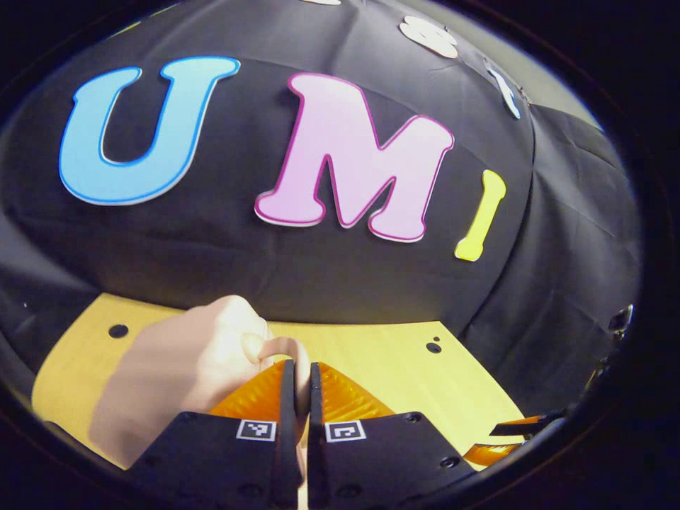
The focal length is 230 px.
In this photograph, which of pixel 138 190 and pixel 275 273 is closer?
pixel 138 190

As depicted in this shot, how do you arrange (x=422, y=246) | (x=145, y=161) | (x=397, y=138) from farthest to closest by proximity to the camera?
(x=422, y=246) → (x=397, y=138) → (x=145, y=161)

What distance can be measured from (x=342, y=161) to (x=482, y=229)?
42.5 centimetres

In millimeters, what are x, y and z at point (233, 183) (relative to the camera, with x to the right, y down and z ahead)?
(-147, -118, 279)

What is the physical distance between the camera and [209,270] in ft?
1.134

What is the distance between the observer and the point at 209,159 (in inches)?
9.78

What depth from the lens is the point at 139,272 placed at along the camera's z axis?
300 millimetres

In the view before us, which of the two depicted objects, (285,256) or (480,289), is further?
(480,289)

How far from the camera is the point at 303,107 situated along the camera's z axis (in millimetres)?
253

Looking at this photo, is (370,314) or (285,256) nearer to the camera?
(285,256)

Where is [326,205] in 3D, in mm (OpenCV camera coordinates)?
(-20, -89, 345)

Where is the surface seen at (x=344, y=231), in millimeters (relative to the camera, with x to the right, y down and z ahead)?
(8, -45, 380)

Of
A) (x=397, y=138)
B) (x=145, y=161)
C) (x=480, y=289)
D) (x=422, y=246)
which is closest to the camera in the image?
(x=145, y=161)

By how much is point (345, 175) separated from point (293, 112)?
0.133m

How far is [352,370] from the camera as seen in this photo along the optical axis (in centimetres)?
43.2

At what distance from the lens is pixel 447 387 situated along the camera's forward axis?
1.471 feet

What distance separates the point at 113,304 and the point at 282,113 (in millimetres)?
577

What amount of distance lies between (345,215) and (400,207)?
0.106 m

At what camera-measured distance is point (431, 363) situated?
1.707 feet

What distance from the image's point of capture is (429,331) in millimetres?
638

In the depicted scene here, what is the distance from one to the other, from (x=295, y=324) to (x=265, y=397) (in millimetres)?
433

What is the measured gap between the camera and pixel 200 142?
0.230 meters

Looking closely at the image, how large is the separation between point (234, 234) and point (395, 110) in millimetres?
352
